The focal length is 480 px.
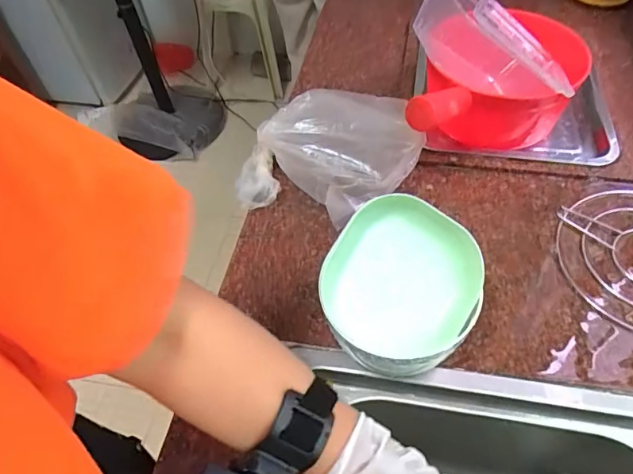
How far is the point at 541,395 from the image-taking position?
42.7 centimetres

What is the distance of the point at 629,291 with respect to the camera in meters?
0.476

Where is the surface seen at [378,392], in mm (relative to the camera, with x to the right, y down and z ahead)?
(59, 146, 452)

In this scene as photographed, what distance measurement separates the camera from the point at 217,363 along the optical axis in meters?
0.297

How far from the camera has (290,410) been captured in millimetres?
297

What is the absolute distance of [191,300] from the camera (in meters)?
0.300

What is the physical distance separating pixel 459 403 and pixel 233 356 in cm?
24.3

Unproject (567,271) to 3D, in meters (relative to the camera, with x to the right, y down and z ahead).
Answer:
(0.265, 0.037, 0.494)

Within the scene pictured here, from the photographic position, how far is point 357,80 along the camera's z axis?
72.3 centimetres

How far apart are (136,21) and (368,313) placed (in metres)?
1.587

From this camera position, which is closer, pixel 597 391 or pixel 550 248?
pixel 597 391

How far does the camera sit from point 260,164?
57.6cm

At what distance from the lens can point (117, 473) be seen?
1.566ft

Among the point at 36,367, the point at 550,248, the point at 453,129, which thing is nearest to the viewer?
the point at 36,367

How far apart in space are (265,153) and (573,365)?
1.315ft

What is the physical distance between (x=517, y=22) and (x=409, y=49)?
0.163 metres

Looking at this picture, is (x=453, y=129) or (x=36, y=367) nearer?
(x=36, y=367)

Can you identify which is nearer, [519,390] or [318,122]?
[519,390]

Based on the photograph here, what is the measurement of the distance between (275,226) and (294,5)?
1.219 m

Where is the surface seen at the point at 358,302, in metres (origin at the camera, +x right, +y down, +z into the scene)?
(0.036, 0.056, 0.406)

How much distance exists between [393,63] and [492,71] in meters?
0.162

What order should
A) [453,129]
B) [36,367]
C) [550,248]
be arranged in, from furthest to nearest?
1. [453,129]
2. [550,248]
3. [36,367]

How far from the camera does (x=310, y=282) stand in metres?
0.503
